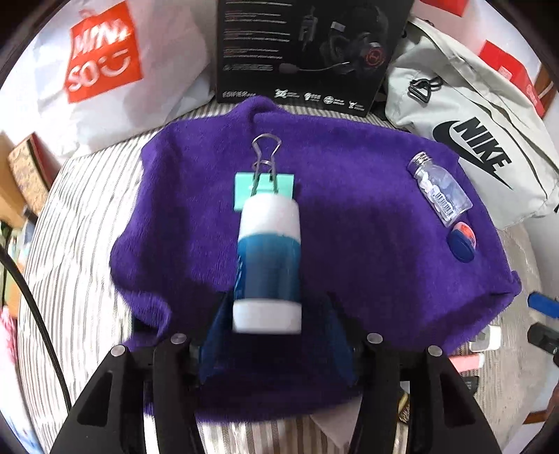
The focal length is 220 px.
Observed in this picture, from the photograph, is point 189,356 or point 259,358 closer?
point 189,356

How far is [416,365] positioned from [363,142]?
193mm

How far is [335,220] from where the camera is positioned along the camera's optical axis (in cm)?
15.6

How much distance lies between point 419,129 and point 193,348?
1.075 feet

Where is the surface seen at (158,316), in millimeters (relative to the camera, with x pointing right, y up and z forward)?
(-55, -35, 85)

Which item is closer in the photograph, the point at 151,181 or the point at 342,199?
the point at 151,181

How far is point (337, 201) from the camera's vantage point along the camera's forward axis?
16.4 cm

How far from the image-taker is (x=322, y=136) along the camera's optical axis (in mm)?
174

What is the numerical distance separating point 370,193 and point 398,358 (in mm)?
146

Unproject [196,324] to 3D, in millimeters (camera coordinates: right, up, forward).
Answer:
(-47, -48, 113)

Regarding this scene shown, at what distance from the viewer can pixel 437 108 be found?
17.6 centimetres

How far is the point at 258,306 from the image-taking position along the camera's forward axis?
92 mm

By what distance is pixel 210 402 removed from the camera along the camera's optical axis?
0.287ft

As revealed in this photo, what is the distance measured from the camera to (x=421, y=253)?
0.504 feet

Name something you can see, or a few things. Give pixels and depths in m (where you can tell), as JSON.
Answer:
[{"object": "white Miniso bag", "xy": [105, 66]}, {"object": "black headset box", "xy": [307, 52]}, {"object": "green binder clip", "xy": [264, 187], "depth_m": 0.143}, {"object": "purple towel", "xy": [349, 224], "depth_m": 0.156}, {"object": "grey Nike bag", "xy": [468, 115]}]

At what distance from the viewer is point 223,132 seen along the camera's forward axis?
0.151 metres

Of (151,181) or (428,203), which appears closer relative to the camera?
(151,181)

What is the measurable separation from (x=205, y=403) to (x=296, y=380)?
0.175 feet
